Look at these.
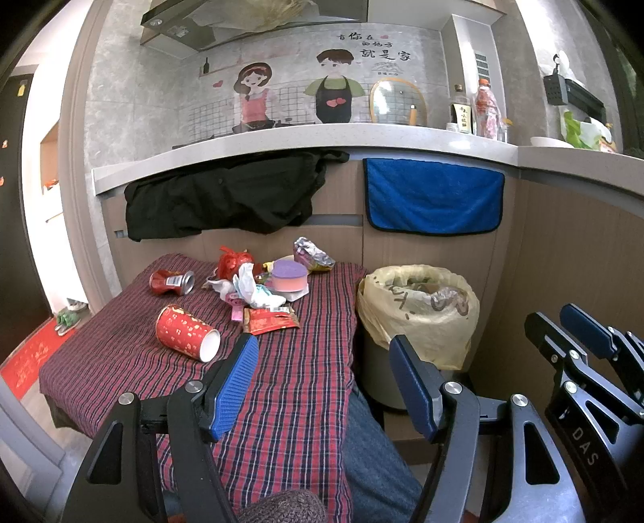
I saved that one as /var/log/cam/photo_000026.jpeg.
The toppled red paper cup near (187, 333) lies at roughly 29.8 centimetres from the camera.
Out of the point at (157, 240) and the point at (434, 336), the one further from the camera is the point at (157, 240).
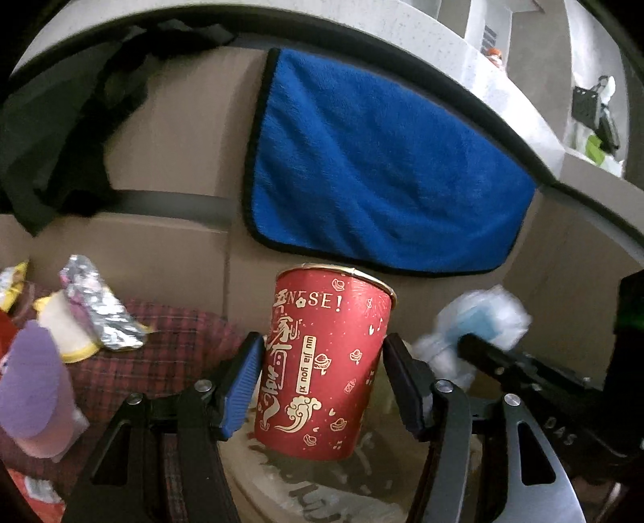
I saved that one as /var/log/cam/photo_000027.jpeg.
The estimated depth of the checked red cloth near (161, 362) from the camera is 17.2 centimetres.
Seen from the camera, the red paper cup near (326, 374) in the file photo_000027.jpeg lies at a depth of 9.3 centimetres.
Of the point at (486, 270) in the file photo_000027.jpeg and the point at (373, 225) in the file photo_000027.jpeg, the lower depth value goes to the point at (373, 225) in the file photo_000027.jpeg.
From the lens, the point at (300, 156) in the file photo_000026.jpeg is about 51.0 centimetres away.
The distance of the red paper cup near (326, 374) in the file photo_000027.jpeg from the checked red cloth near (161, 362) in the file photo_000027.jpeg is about 16.7 centimetres.
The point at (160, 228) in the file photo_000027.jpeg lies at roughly 18.6 centimetres from the camera.
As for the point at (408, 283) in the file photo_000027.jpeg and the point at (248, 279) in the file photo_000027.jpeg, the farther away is the point at (408, 283) in the file photo_000027.jpeg.
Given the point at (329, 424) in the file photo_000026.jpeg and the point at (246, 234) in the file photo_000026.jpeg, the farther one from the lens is the point at (246, 234) in the file photo_000026.jpeg.
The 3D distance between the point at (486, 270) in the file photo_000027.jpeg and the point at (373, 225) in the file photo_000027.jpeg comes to 20.9 centimetres.
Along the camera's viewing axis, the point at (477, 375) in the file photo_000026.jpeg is 66.2 centimetres out.
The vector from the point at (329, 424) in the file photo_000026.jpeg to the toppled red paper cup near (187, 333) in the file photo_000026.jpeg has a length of 22.0 centimetres.
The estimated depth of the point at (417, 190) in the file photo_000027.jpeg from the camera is 20.5 centimetres.
